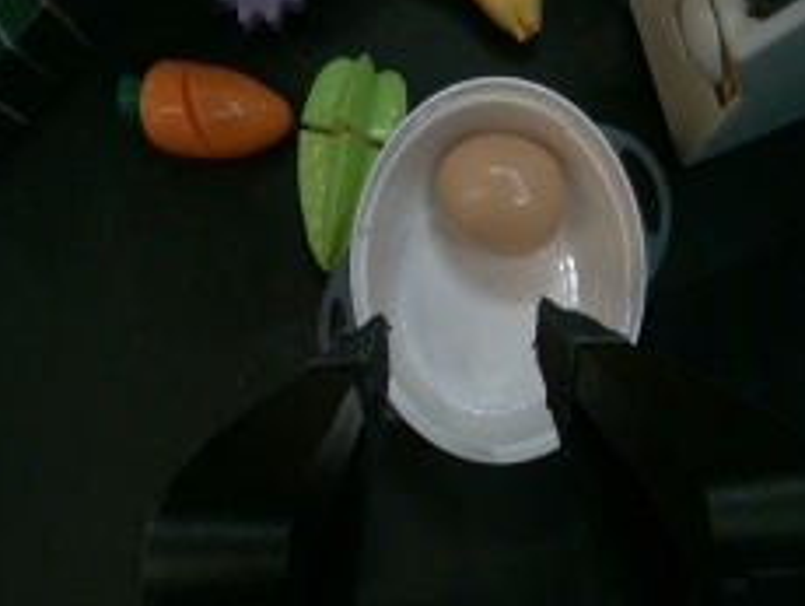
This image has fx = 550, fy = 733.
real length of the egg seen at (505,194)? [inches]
Approximately 2.2 inches

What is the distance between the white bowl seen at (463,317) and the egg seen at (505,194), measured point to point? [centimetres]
Approximately 4.9 centimetres

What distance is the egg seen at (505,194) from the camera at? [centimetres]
Approximately 23.3 centimetres

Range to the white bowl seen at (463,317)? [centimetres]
Approximately 25.5 centimetres

